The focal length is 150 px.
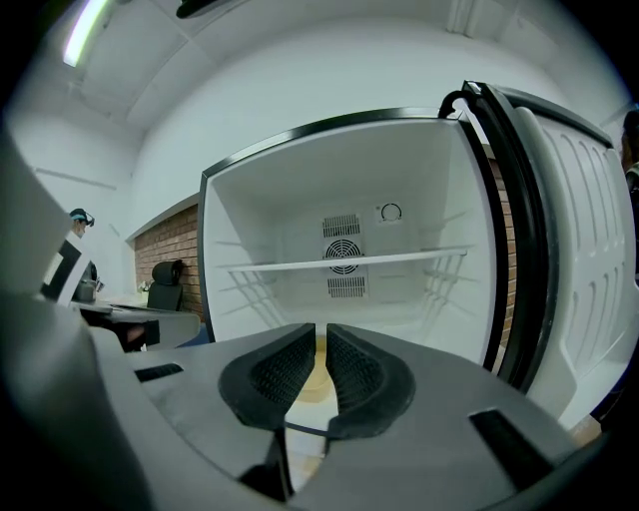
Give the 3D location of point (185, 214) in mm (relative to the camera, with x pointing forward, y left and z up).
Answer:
(859, 973, 274)

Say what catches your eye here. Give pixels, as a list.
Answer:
- fridge door [569,250]

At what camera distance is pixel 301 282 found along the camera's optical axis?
0.393 metres

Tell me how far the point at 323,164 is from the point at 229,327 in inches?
12.65

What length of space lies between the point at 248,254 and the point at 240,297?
0.091 meters

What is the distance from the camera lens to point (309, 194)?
320 mm

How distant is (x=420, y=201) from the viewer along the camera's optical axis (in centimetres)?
26.5

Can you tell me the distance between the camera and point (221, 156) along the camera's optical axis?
20.99 inches

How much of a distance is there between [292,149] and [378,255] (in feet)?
0.924

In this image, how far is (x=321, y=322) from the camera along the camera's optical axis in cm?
38.0

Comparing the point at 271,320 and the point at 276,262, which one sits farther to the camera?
the point at 276,262

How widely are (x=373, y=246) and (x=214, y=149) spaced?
0.815 metres

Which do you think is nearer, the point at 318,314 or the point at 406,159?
the point at 406,159

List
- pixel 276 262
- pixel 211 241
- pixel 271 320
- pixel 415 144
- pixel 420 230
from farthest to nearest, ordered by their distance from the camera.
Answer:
pixel 276 262 → pixel 271 320 → pixel 420 230 → pixel 211 241 → pixel 415 144

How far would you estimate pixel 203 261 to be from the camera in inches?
8.25

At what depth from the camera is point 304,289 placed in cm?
39.1

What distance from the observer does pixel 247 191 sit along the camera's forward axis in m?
0.265

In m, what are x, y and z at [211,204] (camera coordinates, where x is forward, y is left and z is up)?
(0.219, 0.186, 0.082)
